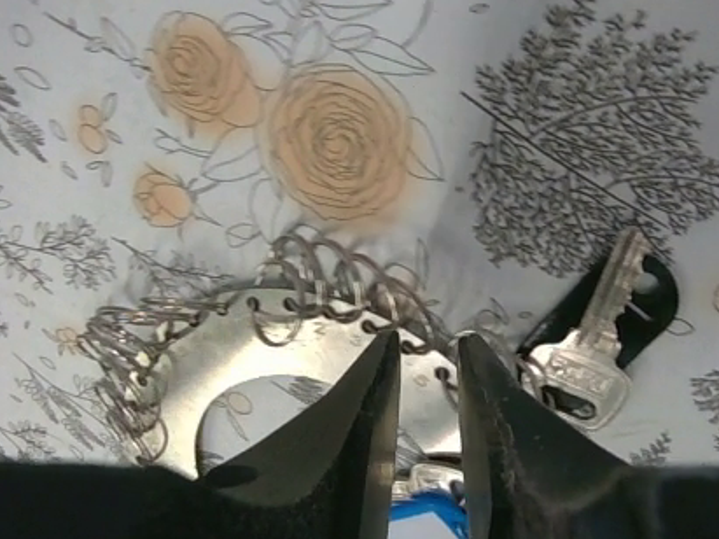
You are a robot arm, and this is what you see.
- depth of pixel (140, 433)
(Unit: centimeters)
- 23.8 centimeters.
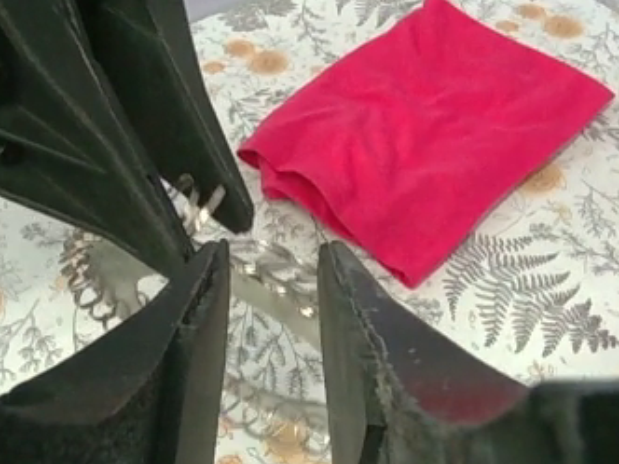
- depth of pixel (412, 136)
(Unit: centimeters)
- 60.7 centimeters.
